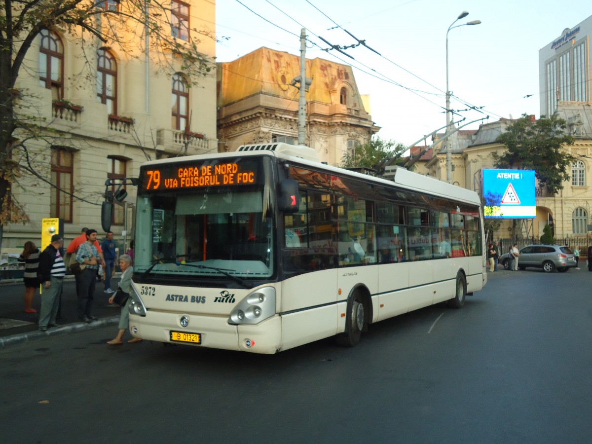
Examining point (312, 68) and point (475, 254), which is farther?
point (312, 68)

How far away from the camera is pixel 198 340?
23.2ft

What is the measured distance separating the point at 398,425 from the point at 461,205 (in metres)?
10.3

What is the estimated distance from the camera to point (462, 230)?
14.5m

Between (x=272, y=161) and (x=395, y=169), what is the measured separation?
4.65 meters

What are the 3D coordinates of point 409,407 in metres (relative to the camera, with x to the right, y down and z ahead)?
(1.15, 1.88, 5.75)

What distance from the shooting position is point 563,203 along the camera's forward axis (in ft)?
188

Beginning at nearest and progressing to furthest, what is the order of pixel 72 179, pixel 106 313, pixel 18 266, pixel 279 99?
1. pixel 106 313
2. pixel 18 266
3. pixel 72 179
4. pixel 279 99

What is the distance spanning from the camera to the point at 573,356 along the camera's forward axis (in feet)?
27.2

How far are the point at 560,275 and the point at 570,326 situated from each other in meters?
21.4

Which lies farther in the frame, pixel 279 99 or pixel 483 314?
pixel 279 99

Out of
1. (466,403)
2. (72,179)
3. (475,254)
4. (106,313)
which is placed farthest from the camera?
(72,179)

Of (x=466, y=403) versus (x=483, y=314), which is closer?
(x=466, y=403)

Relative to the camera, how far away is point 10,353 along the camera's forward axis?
29.1 ft

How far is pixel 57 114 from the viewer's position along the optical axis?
74.3ft

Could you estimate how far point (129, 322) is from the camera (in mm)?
7773

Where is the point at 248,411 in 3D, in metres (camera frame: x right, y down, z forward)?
(-0.47, 1.87, 5.62)

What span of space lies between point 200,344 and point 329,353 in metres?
2.24

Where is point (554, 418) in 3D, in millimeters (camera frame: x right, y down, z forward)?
(2458, 1867, 5414)

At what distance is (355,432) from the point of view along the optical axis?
5004 mm

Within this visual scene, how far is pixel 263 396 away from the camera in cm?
618

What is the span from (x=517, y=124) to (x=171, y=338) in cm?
5357

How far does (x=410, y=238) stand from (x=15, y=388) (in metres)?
7.33
